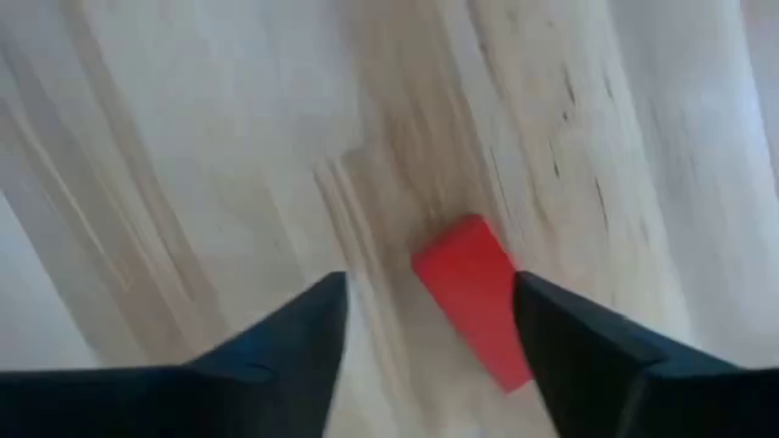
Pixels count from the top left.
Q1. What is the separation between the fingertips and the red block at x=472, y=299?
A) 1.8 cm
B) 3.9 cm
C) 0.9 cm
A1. B)

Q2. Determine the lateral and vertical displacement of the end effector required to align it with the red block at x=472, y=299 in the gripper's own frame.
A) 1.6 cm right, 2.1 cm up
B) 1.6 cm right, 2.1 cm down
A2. B)

